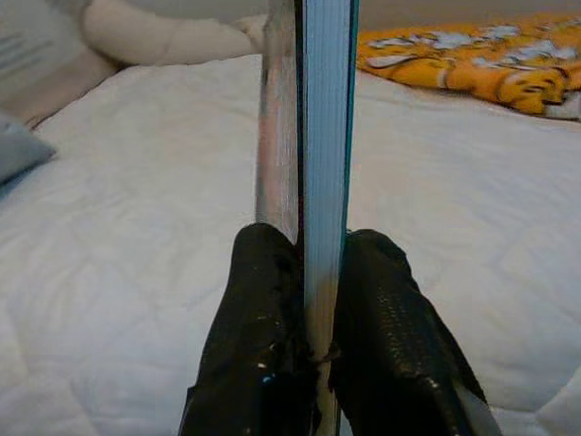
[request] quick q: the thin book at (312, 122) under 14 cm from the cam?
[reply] Yep.
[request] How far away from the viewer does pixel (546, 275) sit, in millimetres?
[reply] 371 mm.
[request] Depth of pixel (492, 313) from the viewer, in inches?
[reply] 13.7 in.
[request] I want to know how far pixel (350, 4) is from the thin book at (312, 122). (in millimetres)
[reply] 19 mm.
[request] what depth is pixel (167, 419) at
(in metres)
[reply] 0.320 m.
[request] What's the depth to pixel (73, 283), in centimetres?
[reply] 39.9 cm.
